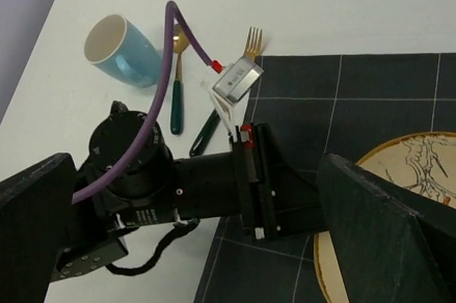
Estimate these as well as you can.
**Question:** In a left-right mirrored copy of this photo, which side shows the blue cup, left or right?
**Answer:** right

**Question:** For 'the gripper does not have the blue cup on its ___ side' to be accurate in the camera view, which word goes in the blank, left or right?
**Answer:** right

